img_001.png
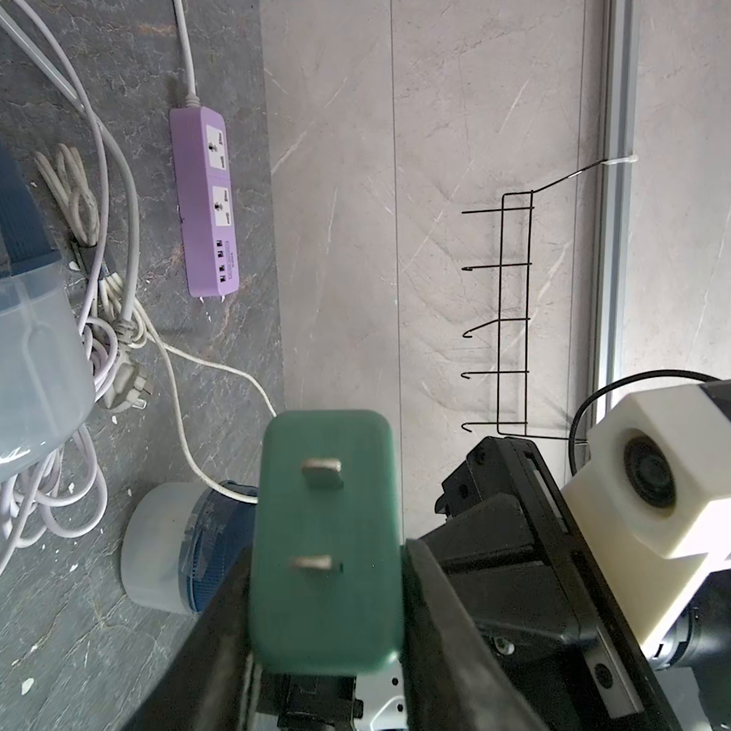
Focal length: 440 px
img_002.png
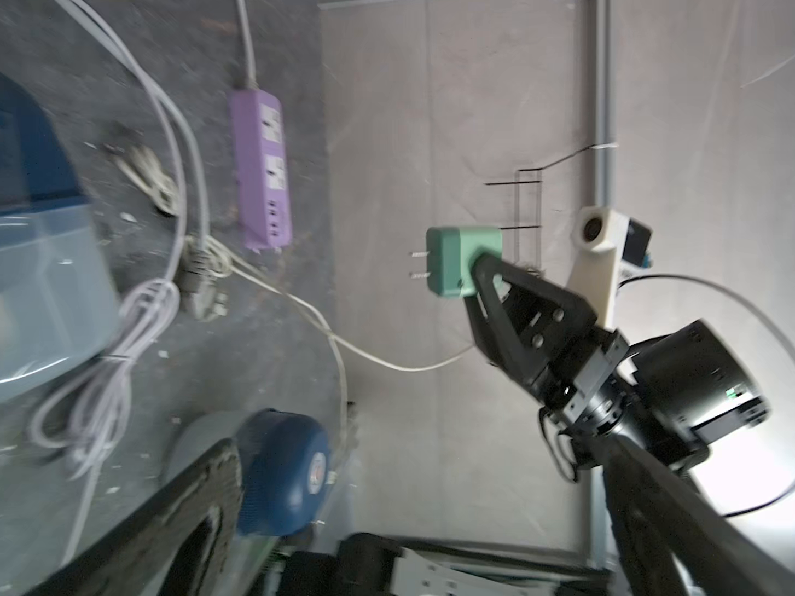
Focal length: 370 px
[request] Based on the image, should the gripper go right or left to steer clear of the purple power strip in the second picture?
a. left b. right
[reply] b.
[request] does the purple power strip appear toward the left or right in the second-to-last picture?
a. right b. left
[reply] b.
